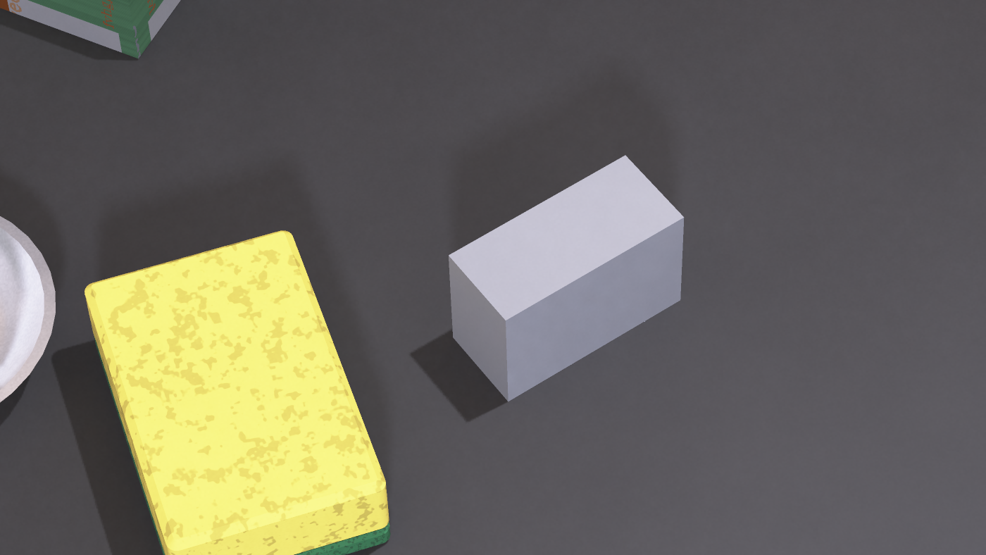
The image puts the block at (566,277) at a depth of 31.4 inches.
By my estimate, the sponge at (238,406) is 31.0 inches from the camera.
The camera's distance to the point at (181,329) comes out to 31.6 inches.
